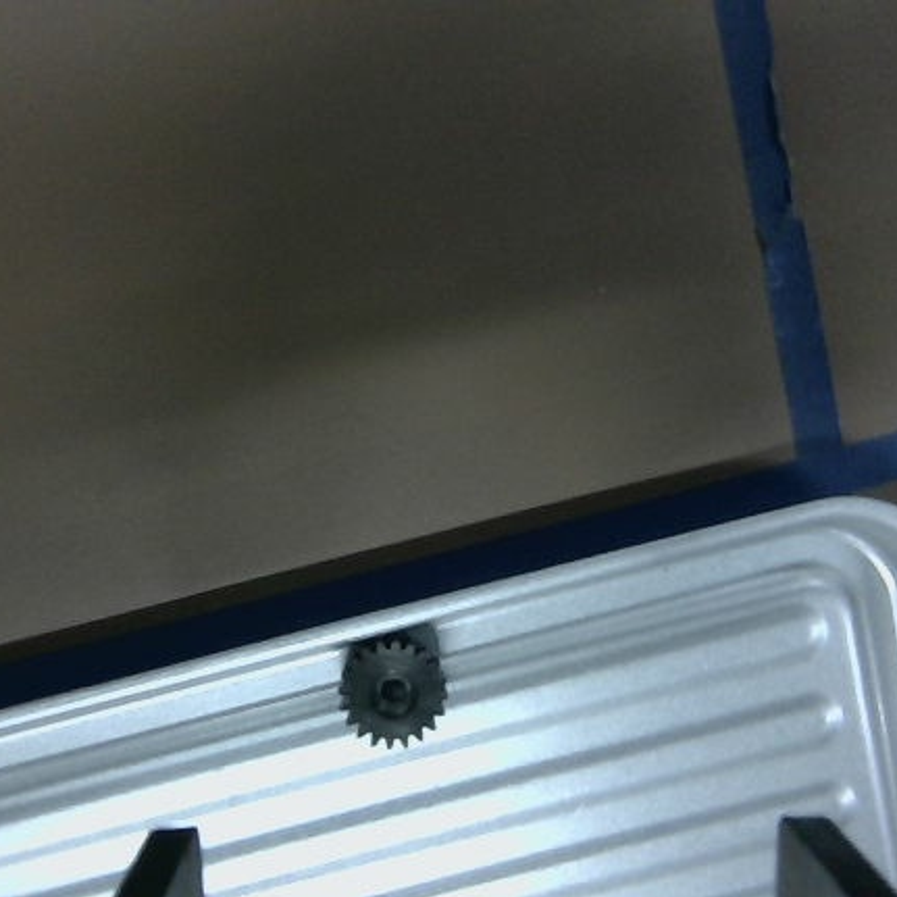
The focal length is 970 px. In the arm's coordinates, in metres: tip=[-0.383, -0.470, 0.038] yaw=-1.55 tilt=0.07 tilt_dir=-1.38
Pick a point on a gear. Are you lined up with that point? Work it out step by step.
Gear: at (392, 687)
Spot straight below the gripper: (454, 752)
Gap right in the image ≈ -0.014 m
Gap up in the image ≈ 0.017 m
Image right, in the arm's axes = (cos(yaw), sin(yaw)) = (cos(-1.55), sin(-1.55)) = (0.021, -1.000)
Image up, in the arm's axes = (-sin(yaw), cos(yaw)) = (1.000, 0.021)
Move = gap right × image right + gap up × image up = -0.014 × (0.021, -1.000) + 0.017 × (1.000, 0.021) = (0.017, 0.014) m
New position = tip + move = (-0.383, -0.470) + (0.017, 0.014) = (-0.366, -0.456) m
Length of the move = √(0.017² + 0.014²) = 0.022 m
Lined up (within 0.02 m)? 0.022 ≥ 0.02, so no
